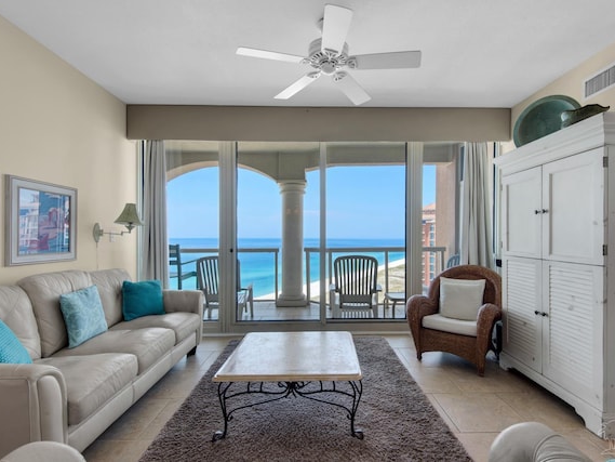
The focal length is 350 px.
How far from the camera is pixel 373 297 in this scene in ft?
14.4

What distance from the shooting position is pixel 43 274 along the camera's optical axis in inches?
107

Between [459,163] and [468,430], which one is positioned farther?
[459,163]

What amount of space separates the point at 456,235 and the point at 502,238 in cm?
124

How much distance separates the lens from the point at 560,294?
8.06ft

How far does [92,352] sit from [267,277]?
244cm

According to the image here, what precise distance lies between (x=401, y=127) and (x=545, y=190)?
198 centimetres

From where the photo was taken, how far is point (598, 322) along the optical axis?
2114 millimetres

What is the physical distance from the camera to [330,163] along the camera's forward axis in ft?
14.8

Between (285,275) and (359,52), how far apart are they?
2811 mm

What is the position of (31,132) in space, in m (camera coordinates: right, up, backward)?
(-2.13, 0.76, -2.82)

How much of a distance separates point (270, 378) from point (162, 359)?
4.02 feet

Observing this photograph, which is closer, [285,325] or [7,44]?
[7,44]

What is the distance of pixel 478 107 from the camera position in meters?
4.16

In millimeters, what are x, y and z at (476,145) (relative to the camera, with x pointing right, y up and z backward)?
(2121, 1073, -4349)

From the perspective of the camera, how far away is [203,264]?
448cm

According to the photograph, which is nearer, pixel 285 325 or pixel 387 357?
pixel 387 357

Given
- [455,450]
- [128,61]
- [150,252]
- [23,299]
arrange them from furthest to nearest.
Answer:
[150,252]
[128,61]
[23,299]
[455,450]

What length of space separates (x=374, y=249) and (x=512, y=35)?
8.78 ft

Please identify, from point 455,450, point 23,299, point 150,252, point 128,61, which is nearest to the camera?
point 455,450

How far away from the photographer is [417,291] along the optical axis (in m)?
4.40

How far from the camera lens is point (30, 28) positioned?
8.85 ft

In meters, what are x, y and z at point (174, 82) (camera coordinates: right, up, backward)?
(-1.32, 1.48, -3.59)
